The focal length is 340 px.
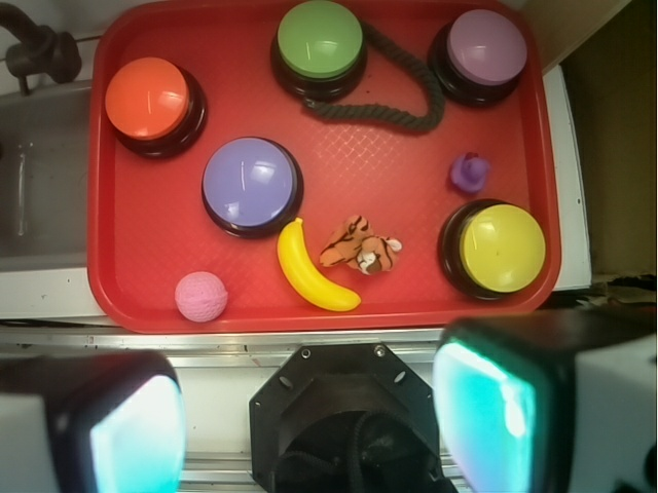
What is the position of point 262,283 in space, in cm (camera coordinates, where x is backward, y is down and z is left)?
(-29.3, 2.8, 4.3)

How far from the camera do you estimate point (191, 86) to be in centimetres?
27.9

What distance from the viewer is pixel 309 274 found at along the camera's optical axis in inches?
10.83

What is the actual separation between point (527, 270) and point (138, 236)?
12.99 inches

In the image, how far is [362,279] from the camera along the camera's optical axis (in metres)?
0.294

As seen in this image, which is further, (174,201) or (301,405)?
(174,201)

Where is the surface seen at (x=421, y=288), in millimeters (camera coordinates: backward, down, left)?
(-296, 32, -95)

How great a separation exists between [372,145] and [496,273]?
15.1 centimetres

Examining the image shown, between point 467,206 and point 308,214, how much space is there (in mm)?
137

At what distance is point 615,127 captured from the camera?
0.913ft

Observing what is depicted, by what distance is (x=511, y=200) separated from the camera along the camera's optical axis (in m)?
0.304

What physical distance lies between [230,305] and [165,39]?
25.6 centimetres

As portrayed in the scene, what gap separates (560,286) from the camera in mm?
303

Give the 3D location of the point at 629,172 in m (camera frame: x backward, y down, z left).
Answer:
(-0.271, -0.070, -0.280)

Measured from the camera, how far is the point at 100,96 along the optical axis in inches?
11.41

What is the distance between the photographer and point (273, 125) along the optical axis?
30.2 cm

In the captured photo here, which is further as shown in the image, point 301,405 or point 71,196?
point 71,196

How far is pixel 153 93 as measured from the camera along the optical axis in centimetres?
26.8

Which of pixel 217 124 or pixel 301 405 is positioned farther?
pixel 217 124

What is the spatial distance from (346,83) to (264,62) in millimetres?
80

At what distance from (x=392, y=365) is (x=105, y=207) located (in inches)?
10.98
